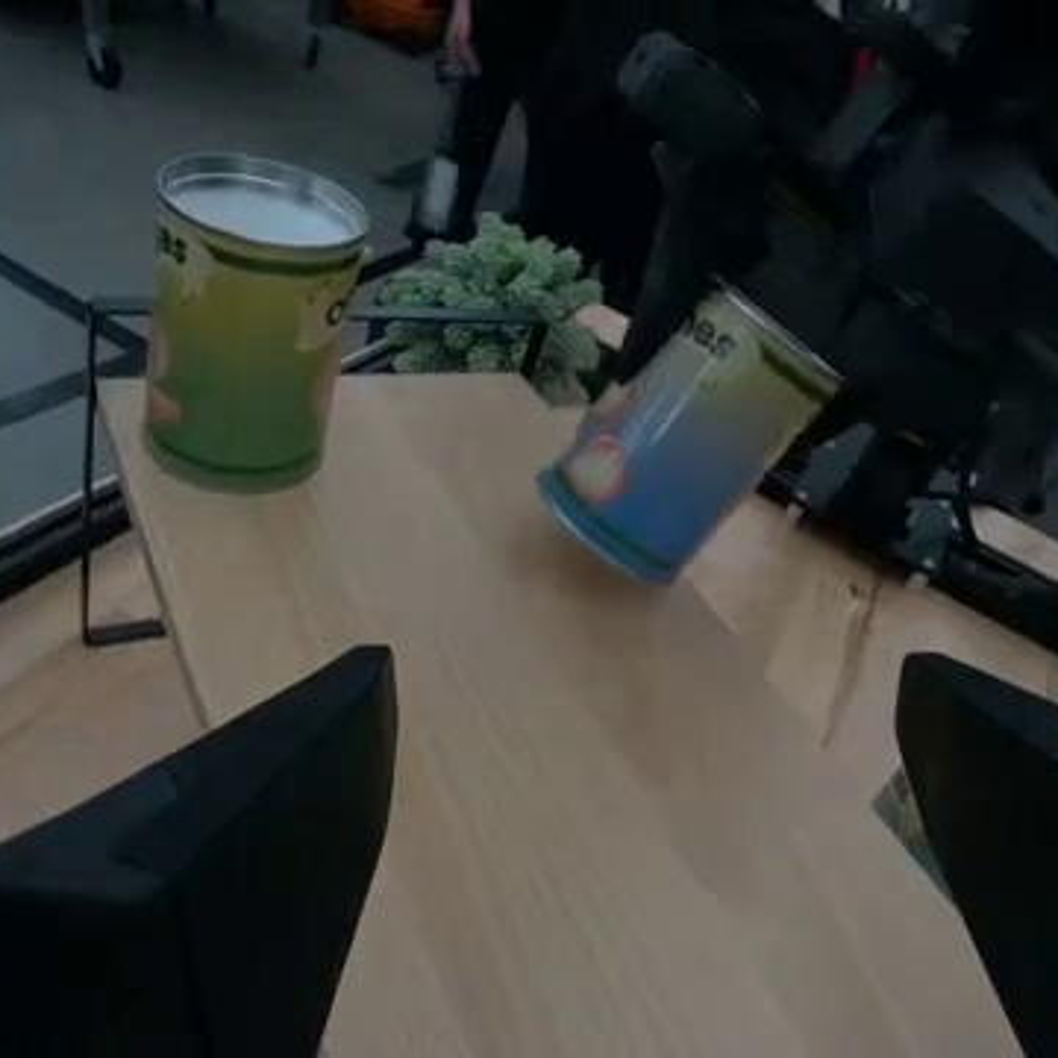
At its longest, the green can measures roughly 4 inches.
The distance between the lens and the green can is 12 inches.
